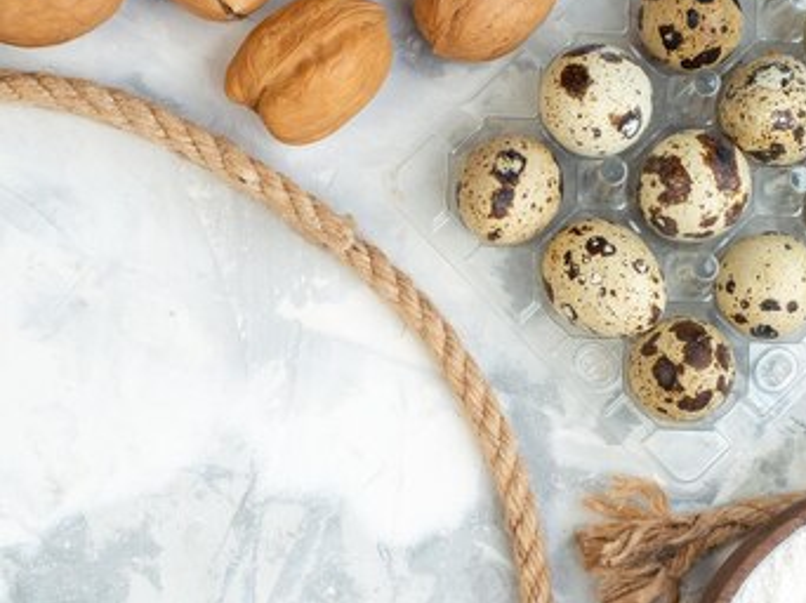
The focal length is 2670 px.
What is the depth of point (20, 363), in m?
0.620
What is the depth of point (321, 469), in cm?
62.8
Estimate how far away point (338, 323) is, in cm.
62.9
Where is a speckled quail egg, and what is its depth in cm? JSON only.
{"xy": [604, 279], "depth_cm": 60.5}
